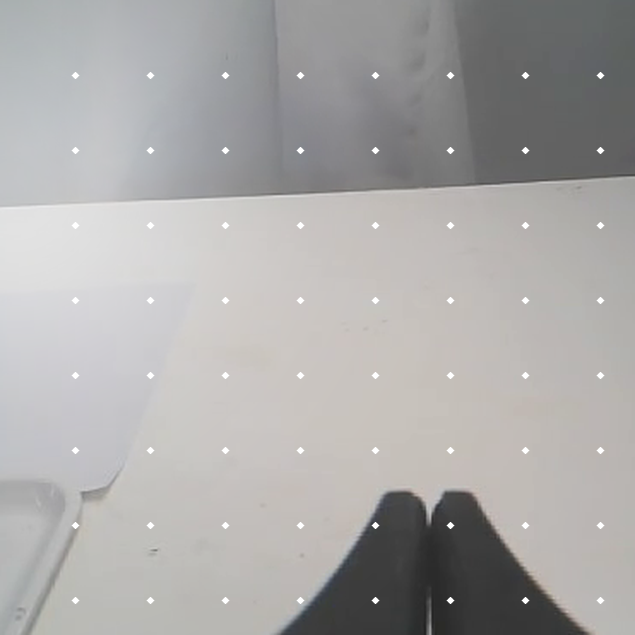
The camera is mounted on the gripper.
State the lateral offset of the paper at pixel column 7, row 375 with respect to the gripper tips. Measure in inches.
Left 9.0 inches
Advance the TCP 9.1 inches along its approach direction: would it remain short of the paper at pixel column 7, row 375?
Yes
